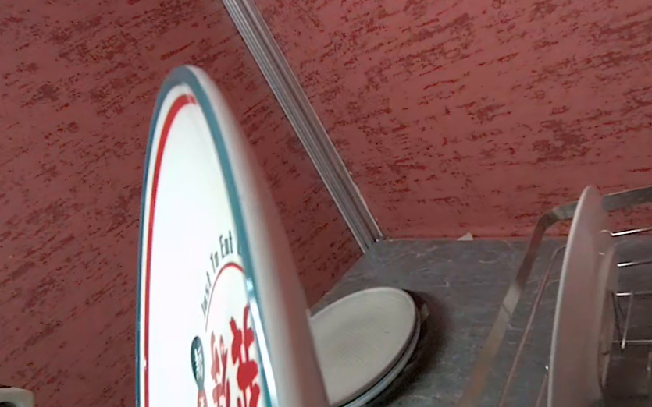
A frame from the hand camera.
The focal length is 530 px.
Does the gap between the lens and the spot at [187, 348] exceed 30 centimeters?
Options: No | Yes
No

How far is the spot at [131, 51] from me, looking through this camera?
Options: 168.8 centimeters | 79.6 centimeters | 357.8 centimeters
79.6 centimeters

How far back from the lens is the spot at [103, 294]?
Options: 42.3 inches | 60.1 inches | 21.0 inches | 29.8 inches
29.8 inches

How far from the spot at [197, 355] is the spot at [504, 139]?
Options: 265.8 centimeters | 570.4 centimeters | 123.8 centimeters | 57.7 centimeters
57.7 centimeters

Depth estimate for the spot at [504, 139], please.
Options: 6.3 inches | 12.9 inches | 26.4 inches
26.4 inches

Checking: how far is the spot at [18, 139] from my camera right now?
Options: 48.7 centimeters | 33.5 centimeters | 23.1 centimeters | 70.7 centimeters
70.7 centimeters

